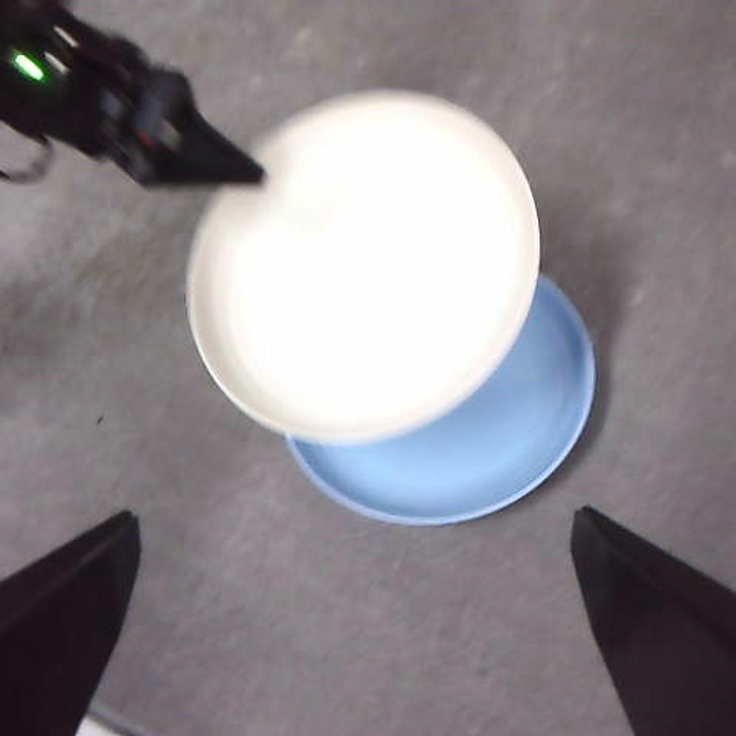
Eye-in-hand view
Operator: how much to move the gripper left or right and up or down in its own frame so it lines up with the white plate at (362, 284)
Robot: 0.4 cm to the right, 2.7 cm down
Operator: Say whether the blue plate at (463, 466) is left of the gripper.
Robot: no
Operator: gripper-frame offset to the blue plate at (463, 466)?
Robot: 6.6 cm to the right, 14.0 cm down, 26.9 cm forward
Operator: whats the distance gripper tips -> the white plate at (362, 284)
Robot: ~28.0 cm
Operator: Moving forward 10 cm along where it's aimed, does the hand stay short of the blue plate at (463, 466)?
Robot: yes
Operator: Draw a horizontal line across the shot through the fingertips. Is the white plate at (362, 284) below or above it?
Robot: above
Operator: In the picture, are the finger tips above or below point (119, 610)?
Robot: above
